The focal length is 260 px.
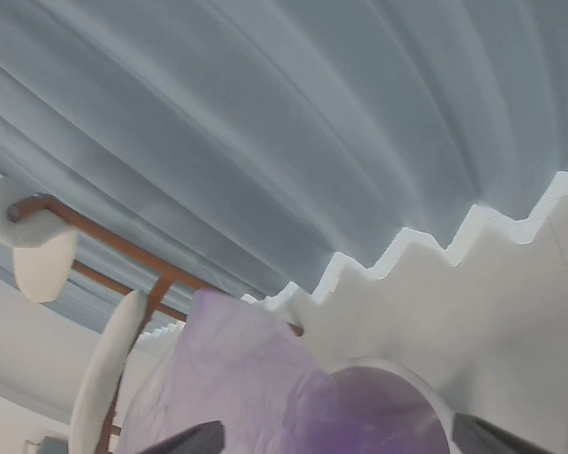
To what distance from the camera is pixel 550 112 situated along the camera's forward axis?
0.279m

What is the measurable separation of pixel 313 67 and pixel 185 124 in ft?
0.963

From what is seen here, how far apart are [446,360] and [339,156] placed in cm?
42.6

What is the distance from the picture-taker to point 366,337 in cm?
52.6

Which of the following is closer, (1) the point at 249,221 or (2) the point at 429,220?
(2) the point at 429,220

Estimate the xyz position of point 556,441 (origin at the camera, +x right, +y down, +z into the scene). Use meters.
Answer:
(0.359, 0.267, 0.153)

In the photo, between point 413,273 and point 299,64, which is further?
point 413,273

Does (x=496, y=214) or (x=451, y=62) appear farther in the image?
(x=496, y=214)

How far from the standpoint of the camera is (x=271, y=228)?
2.077ft

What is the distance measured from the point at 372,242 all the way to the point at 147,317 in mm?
527

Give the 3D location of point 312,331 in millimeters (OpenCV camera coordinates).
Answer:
(70, 278, 671)

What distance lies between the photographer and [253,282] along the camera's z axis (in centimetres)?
83.6

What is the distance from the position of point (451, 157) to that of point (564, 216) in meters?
0.261

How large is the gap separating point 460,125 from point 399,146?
0.372 feet

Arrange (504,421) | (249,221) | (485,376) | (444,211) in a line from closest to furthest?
(504,421) → (485,376) → (444,211) → (249,221)

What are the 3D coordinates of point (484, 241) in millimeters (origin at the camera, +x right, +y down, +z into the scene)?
(400, 11, 443)

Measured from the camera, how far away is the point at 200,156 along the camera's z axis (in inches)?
21.91

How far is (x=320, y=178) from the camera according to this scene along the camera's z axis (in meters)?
0.509

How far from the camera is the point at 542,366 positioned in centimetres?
23.5

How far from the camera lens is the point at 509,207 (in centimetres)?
38.9

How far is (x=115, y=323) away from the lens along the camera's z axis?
1.540 feet

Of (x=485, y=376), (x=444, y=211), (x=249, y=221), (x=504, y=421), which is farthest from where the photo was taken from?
(x=249, y=221)

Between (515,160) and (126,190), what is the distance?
31.46 inches
